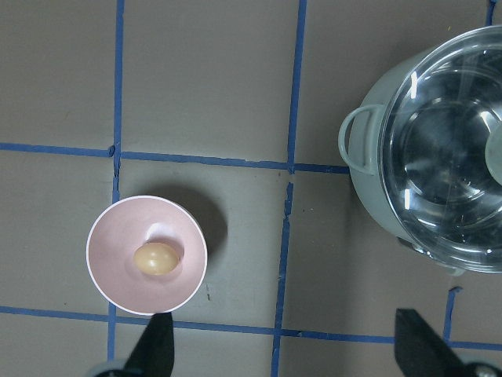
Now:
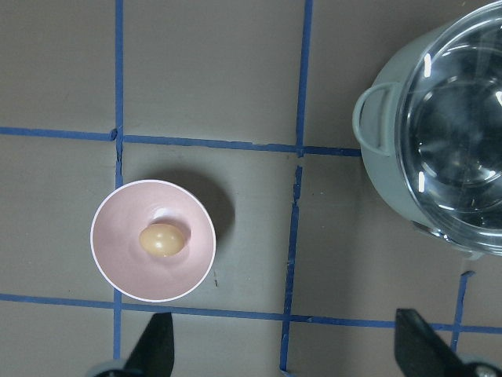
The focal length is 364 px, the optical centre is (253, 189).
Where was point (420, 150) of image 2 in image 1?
[406, 168]
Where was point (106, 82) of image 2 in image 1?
[105, 101]
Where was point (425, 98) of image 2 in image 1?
[411, 118]
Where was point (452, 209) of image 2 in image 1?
[436, 226]
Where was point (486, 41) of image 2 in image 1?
[469, 64]
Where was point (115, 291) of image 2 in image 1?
[110, 304]
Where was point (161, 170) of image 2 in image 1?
[156, 186]
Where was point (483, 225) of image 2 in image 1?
[464, 242]
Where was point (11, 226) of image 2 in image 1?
[9, 239]
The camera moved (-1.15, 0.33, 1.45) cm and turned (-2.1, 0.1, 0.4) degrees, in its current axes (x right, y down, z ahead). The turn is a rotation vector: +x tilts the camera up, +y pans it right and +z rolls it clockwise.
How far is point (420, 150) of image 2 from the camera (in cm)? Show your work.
Match in image 1: (406, 168)
Lens distortion: small
Without the rotation = (406, 168) rotated by (2.1, -0.1, -0.4) degrees = (405, 154)
Shift in x = 405 − 420 = -15 px
Pixels from centre = 405 − 253 = 152 px
Depth = (focal length × move right − pixels from centre × move ahead) ÷ shift = (364 × (-1.15) − 152 × 1.45) ÷ (-15) = (-418.6 − 220.4) ÷ (-15) = -639 ÷ (-15) = 42.6 cm
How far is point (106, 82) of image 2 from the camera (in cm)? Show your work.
Match in image 1: (105, 101)
Lens distortion: small
Without the rotation = (105, 101) rotated by (2.1, -0.1, -0.4) degrees = (102, 88)
Shift in y = 88 − 82 = 6 px, too small to triangulate
Estimated depth ≈ 47.3 cm
